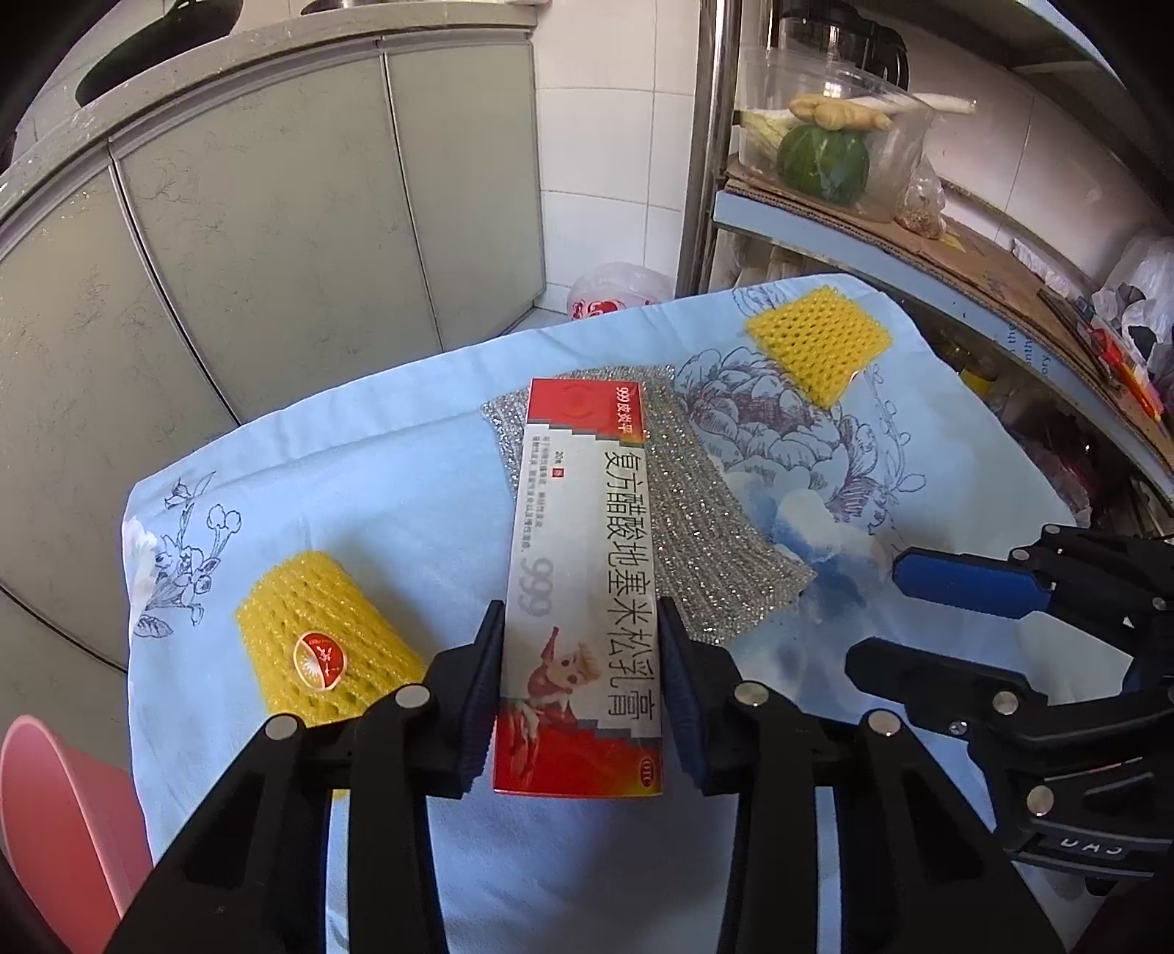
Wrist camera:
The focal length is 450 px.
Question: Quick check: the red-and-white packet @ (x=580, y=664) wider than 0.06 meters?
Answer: Nope

